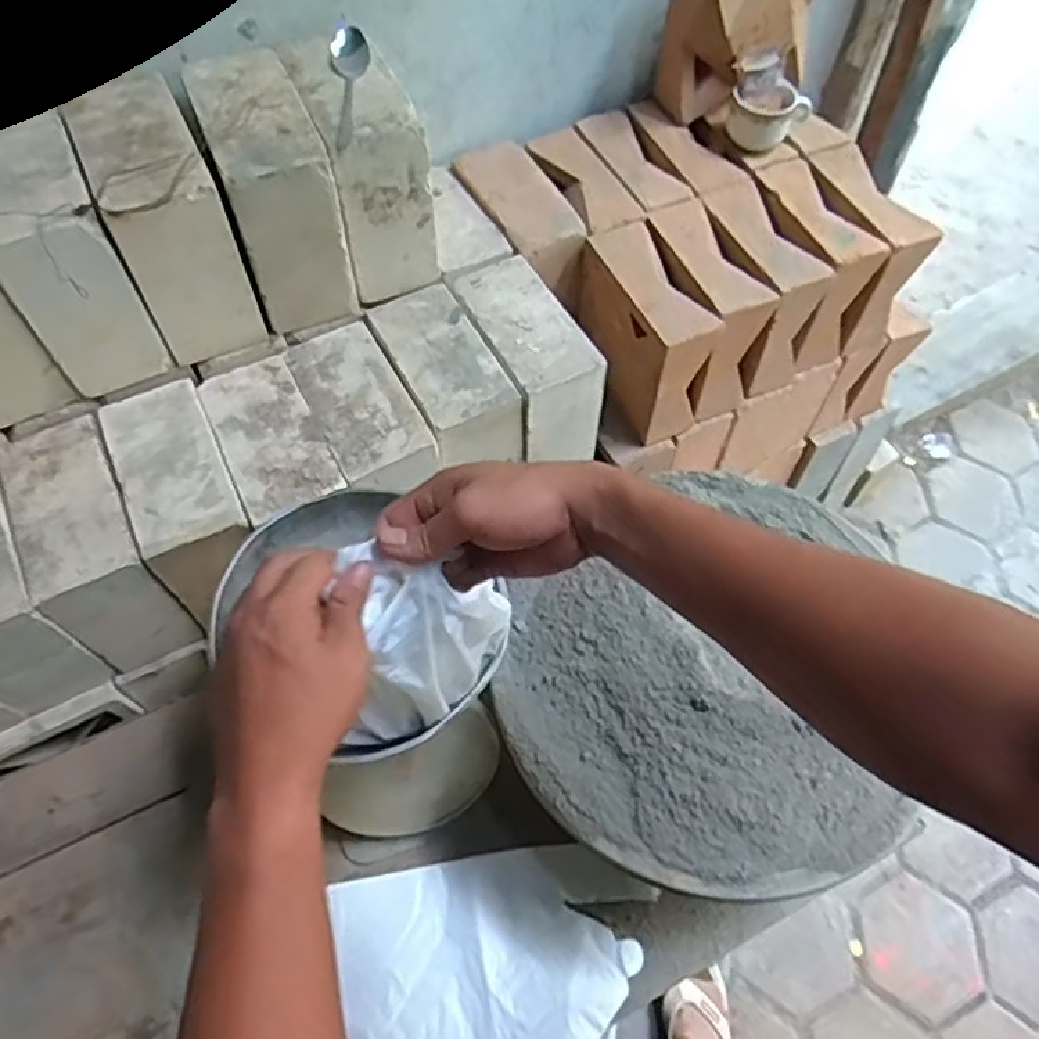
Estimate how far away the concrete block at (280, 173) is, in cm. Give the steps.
Opposite edges: (232, 54), (329, 321)
Physical size ≈ 30.1 cm
Size in pixels = sqrt((329 - 232)^2 + (321 - 54)^2) = 284 px
Focal length ≈ 800 px
Depth = focal length * physical size / size in pixels = 800 * 30.1 / 284 = 84.8 cm
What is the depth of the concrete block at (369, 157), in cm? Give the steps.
Opposite edges: (320, 36), (405, 294)
Physical size ≈ 30.0 cm
Size in pixels = sqrt((405 - 320)^2 + (294 - 36)^2) = 272 px
Depth = focal length * physical size / size in pixels = 800 * 30.0 / 272 = 88.2 cm
